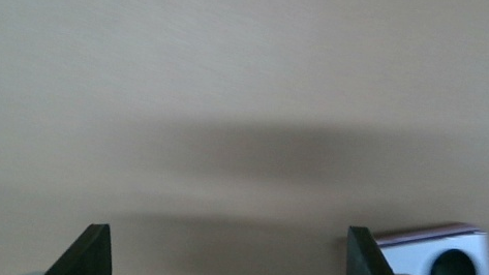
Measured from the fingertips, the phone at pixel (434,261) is 142 millimeters away.
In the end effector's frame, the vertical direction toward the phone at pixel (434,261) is down.
